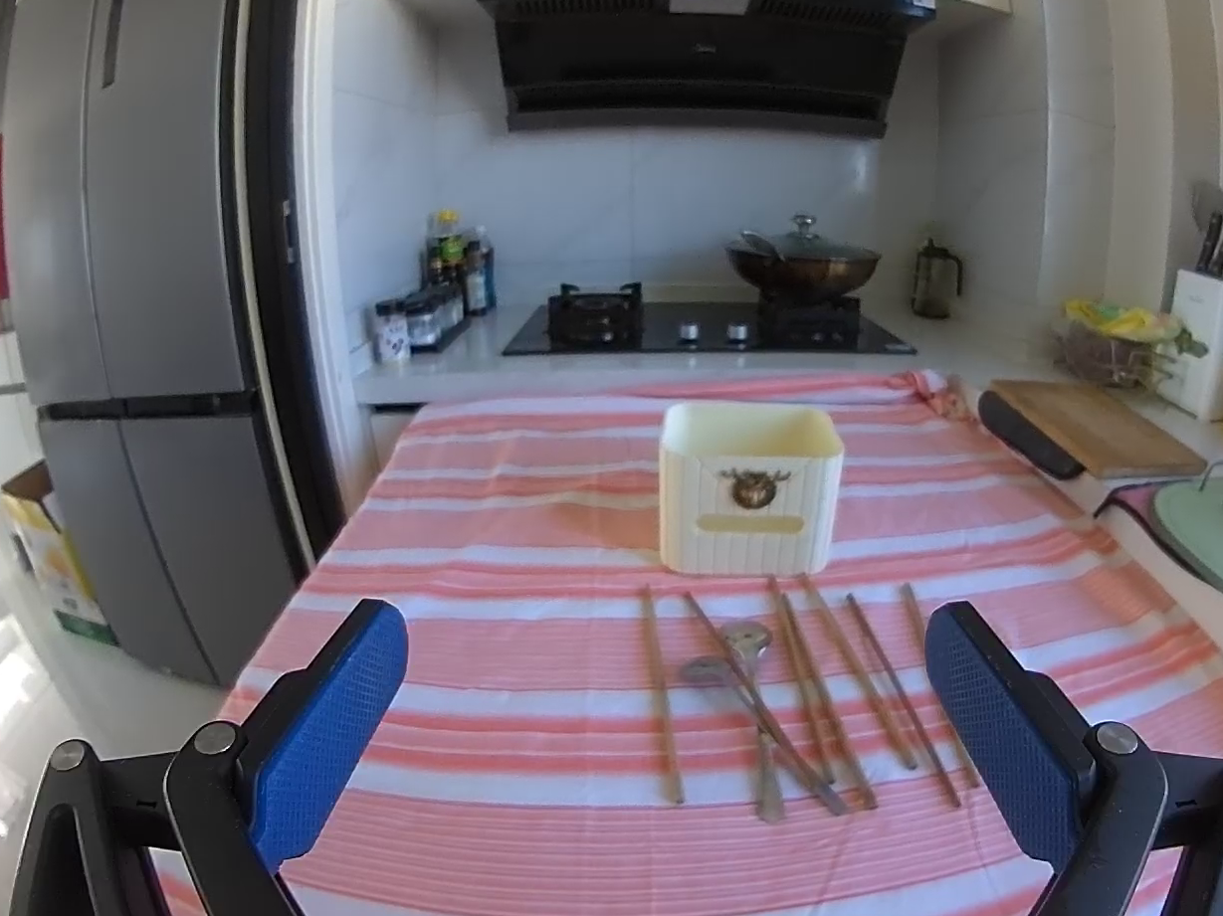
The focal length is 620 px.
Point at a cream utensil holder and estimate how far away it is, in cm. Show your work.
Pixel: (749, 478)
Opposite edges: (660, 486), (838, 491)
Span in the image = sqrt((838 - 660)^2 + (491 - 486)^2) = 178 px
Physical span: about 15.5 cm
Distance from the camera = focal length * physical span / span in the image = 620 * 15.5 / 178 = 54.0 cm
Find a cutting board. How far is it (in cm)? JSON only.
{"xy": [1087, 421], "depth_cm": 70.3}
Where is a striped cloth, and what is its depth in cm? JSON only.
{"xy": [507, 833], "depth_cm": 30.1}
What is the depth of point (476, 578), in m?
0.543
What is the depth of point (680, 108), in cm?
123.6
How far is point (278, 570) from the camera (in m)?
1.013
